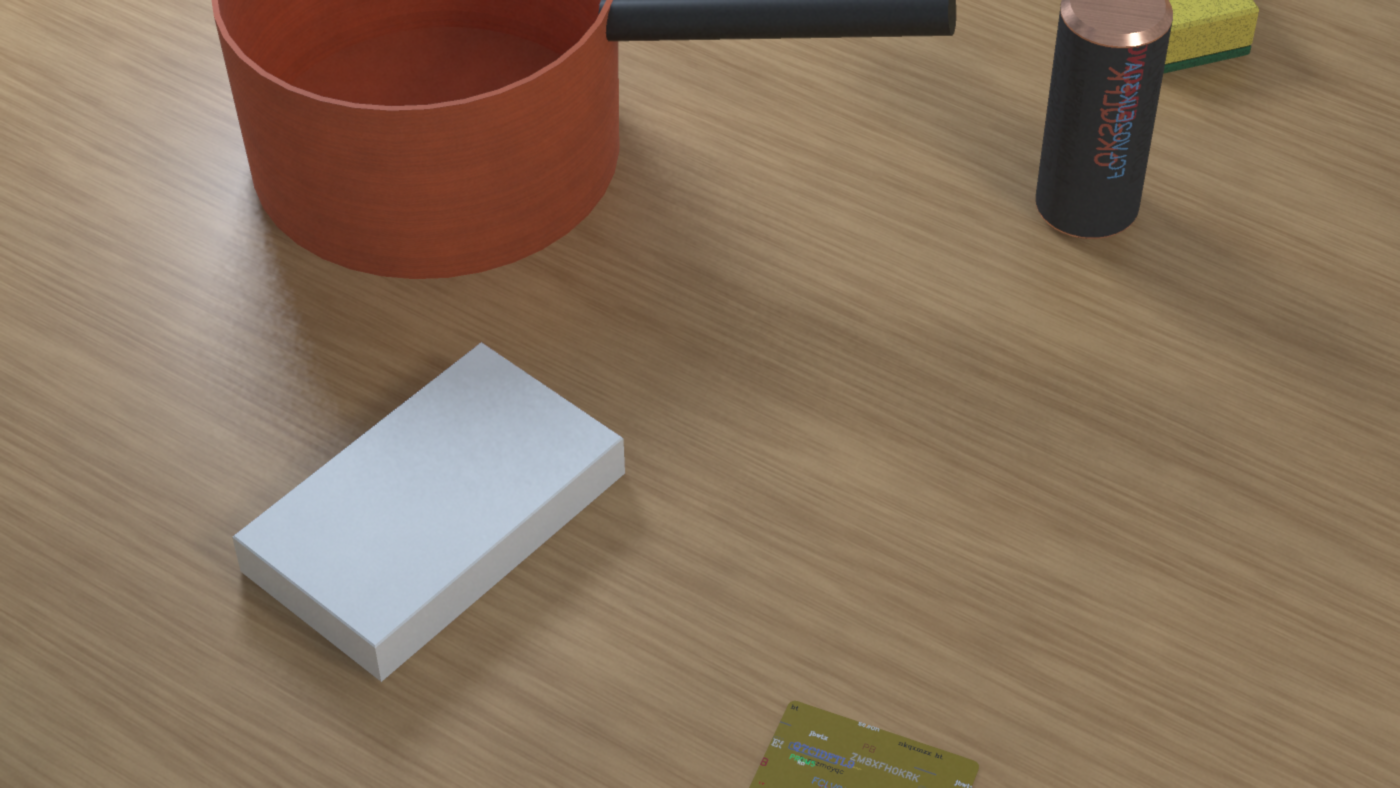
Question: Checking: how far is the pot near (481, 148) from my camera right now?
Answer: Roughly 115.8 centimeters from the viewpoint.

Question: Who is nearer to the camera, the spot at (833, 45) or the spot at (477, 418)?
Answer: the spot at (477, 418)

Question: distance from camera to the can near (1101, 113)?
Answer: Roughly 116.5 centimeters from the viewpoint.

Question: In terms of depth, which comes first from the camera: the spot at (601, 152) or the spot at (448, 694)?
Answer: Pretty sure it's the spot at (448, 694).

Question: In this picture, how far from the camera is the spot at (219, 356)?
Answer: 118.4 centimeters or so.

